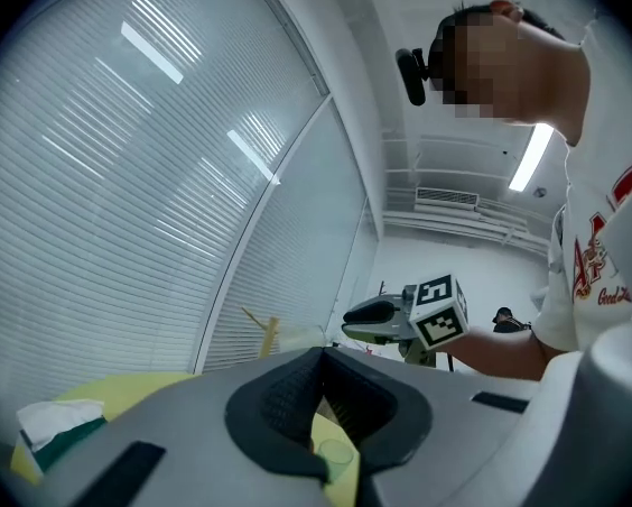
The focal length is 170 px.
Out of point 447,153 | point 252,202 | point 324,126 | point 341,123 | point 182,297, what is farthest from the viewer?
point 447,153

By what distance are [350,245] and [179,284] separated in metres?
1.33

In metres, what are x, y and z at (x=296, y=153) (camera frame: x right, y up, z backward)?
(-0.101, 0.512, -0.799)

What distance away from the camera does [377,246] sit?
8.278ft

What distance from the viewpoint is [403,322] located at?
0.726 ft

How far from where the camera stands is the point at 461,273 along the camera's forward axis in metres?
2.06

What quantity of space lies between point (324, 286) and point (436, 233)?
2322 mm

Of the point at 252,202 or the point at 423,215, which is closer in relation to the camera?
the point at 252,202

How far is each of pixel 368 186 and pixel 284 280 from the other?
138.2 centimetres

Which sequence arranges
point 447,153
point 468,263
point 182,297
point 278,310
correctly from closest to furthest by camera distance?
point 182,297 → point 278,310 → point 447,153 → point 468,263

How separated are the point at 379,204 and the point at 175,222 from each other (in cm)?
224.9

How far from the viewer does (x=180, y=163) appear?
0.39m

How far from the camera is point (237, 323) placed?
0.64m

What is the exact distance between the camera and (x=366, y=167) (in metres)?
1.58

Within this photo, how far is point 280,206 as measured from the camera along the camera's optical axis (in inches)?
30.49

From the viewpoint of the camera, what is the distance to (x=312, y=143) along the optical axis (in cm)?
88.3

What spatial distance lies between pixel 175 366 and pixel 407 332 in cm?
72.1

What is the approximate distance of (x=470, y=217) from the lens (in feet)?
5.95

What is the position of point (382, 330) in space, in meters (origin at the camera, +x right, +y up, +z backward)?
(0.100, -0.115, -0.228)

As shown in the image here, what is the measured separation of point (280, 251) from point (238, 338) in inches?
17.39

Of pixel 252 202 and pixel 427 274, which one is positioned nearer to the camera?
pixel 252 202

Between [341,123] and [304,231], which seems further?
[341,123]

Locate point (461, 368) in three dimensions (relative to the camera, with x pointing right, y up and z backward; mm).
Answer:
(1994, -1547, -1561)
